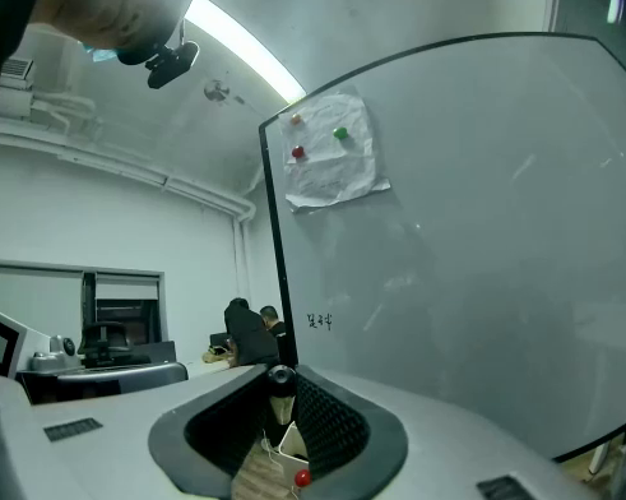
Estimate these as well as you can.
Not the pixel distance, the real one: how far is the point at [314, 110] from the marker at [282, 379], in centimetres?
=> 53.6 cm
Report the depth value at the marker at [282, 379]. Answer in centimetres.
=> 9.0 cm
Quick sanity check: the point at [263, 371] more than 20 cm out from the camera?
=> No
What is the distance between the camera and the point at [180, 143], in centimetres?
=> 210.0 cm
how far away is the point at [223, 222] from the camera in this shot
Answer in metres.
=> 2.799 m
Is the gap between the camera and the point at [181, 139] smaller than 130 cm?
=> No
